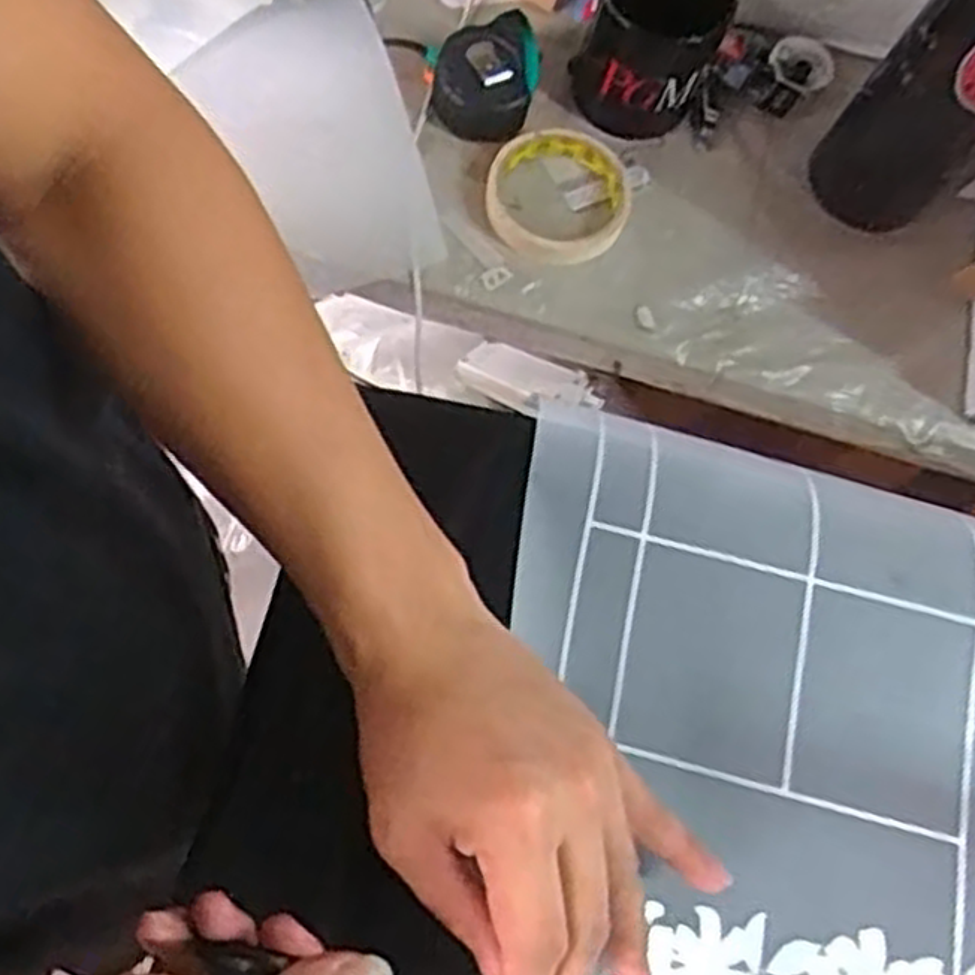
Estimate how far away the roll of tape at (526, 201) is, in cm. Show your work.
Opposite edges: (483, 196), (632, 196)
True span ≈ 9.8 cm
Span in the image = 632 - 483 = 149 px
Focal length ≈ 1010 px
Depth = focal length * true span / span in the image = 1010 * 9.8 / 149 = 66.4 cm
